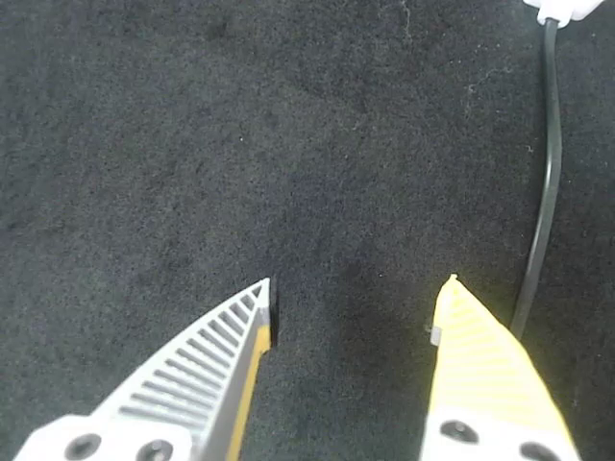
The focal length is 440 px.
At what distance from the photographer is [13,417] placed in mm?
159

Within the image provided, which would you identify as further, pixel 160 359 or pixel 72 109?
pixel 72 109

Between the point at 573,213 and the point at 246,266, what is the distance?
4.92 inches

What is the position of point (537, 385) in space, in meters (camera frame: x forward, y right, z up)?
(0.085, 0.047, -0.031)

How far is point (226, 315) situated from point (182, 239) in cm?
6.3

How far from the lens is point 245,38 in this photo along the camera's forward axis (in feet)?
0.58

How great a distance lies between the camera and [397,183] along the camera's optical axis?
0.551 ft

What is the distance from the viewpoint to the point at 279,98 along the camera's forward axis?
173 mm

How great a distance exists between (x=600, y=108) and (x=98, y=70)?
0.20 m

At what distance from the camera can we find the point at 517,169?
0.551 feet

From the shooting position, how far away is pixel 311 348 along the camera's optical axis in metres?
0.16

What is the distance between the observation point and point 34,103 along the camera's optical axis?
174 millimetres

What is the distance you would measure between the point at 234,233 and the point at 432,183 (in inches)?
3.07

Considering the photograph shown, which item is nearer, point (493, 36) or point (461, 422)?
point (461, 422)

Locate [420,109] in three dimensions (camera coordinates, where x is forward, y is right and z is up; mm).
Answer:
(171, 48, 45)

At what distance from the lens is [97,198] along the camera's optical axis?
169 mm

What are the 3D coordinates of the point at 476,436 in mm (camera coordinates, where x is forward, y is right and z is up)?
(72, 29, -35)

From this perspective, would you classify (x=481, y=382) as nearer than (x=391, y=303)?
Yes

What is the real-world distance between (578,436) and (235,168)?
0.16 metres

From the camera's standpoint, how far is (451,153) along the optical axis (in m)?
0.17

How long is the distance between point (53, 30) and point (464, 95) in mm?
167
